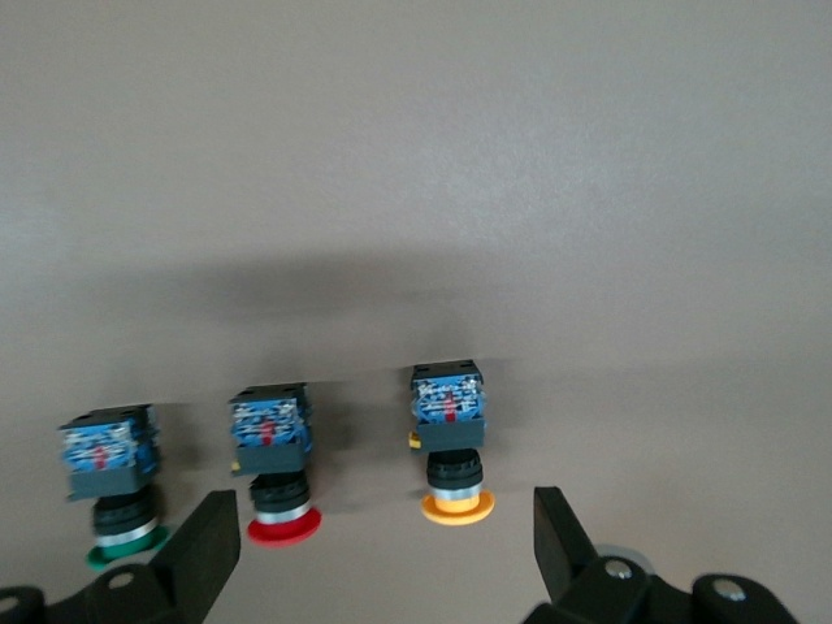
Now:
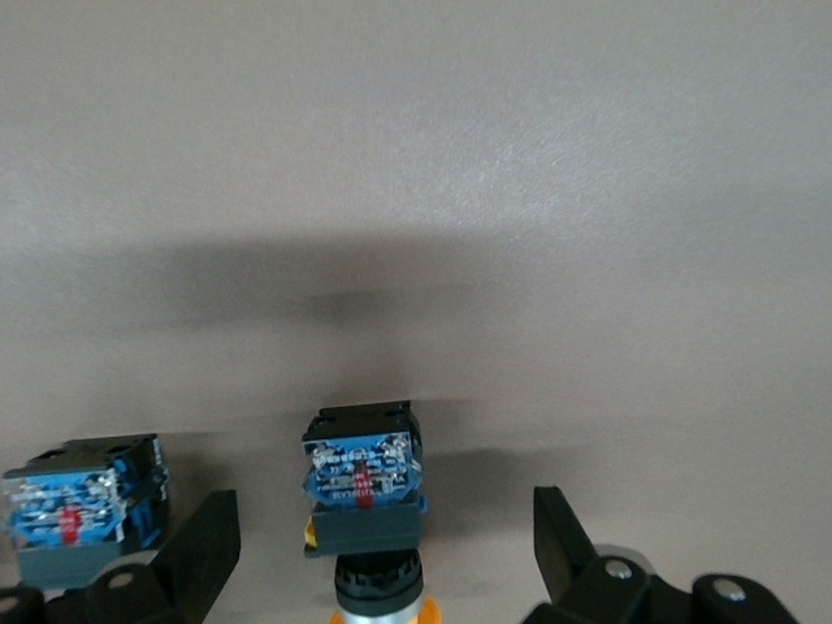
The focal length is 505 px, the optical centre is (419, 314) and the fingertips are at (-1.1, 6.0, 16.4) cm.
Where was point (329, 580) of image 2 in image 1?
[420, 476]
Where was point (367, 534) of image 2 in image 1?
[451, 438]
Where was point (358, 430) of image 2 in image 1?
[445, 374]
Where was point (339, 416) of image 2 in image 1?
[430, 368]
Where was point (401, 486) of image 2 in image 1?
[473, 407]
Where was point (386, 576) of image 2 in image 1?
[462, 465]
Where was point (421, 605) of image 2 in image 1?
[481, 488]
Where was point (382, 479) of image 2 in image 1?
[462, 403]
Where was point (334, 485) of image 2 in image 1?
[432, 407]
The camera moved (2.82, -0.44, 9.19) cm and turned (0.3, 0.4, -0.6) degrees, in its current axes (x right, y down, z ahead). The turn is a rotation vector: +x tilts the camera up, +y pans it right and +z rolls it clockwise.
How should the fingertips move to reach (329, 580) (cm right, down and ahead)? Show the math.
Match in image 1: (420, 476)
Lens distortion: small
Corrected for the turn = (420, 476) rotated by (-0.3, -0.4, 0.6) degrees = (415, 479)
Parallax in y = 479 − 580 = -101 px
Pixels from centre = 479 − 314 = 165 px
Depth = (focal length × move down − pixels from centre × move ahead) ÷ parallax = (505 × (-0.44) − 165 × 9.19) ÷ (-101) = (-222.2 − 1516.35) ÷ (-101) = -1738.55 ÷ (-101) = 17.2 cm
Right of the camera = (x − centre x) × depth ÷ focal length = (329 − 419) × 17.2 ÷ 505 = -3.1 cm
Down from the camera = (y − centre y) × depth ÷ focal length = (580 − 314) × 17.2 ÷ 505 = 9.1 cm
Offset = (right, down, depth) − fingertips = (-3.1, 9.1, 17.2) − (-1.1, 6.0, 16.4) = (-2.0, 3.1, 0.8) cm
Between the fingers? no
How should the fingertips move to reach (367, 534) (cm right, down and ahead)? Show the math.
Match in image 1: (451, 438)
Lens distortion: small
Corrected for the turn = (451, 438) rotated by (-0.3, -0.4, 0.6) degrees = (446, 441)
Parallax in y = 441 − 534 = -93 px
Pixels from centre = 441 − 314 = 127 px
Depth = (focal length × move down − pixels from centre × move ahead) ÷ parallax = (505 × (-0.44) − 127 × 9.19) ÷ (-93) = (-222.2 − 1167.13) ÷ (-93) = -1389.33 ÷ (-93) = 14.9 cm
Right of the camera = (x − centre x) × depth ÷ focal length = (367 − 419) × 14.9 ÷ 505 = -1.5 cm
Down from the camera = (y − centre y) × depth ÷ focal length = (534 − 314) × 14.9 ÷ 505 = 6.5 cm
Offset = (right, down, depth) − fingertips = (-1.5, 6.5, 14.9) − (-1.1, 6.0, 16.4) = (-0.4, 0.5, -1.5) cm
Between the fingers? yes
